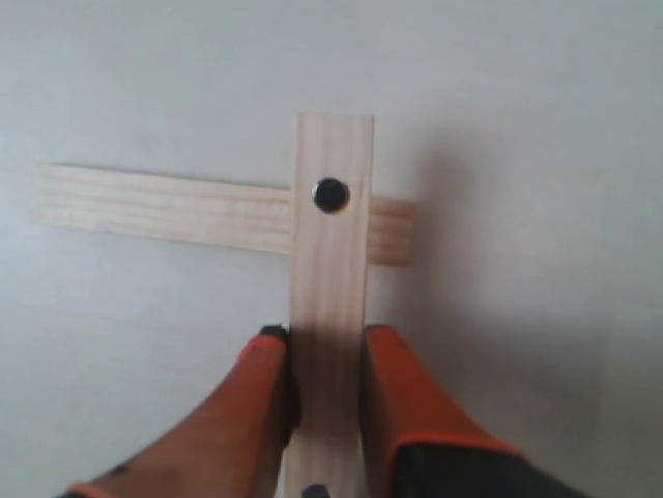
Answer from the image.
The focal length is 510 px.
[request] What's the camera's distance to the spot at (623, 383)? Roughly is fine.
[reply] About 134mm.
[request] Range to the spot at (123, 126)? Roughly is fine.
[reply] About 146mm.
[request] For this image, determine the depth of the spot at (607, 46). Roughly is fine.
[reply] About 132mm.
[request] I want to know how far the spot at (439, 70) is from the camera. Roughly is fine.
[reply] About 137mm.
